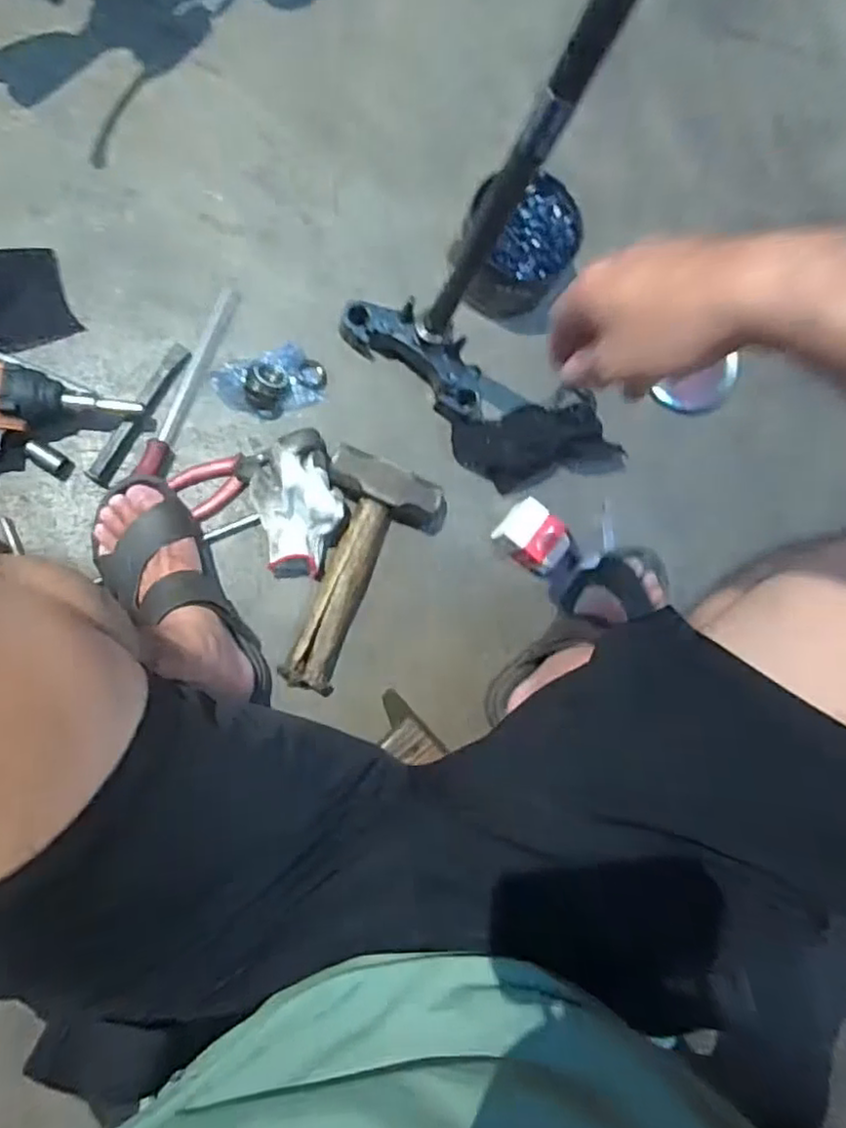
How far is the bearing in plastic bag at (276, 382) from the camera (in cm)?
72.5
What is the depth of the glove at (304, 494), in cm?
69.5
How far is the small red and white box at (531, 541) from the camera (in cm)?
73.4
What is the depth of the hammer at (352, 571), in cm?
70.2
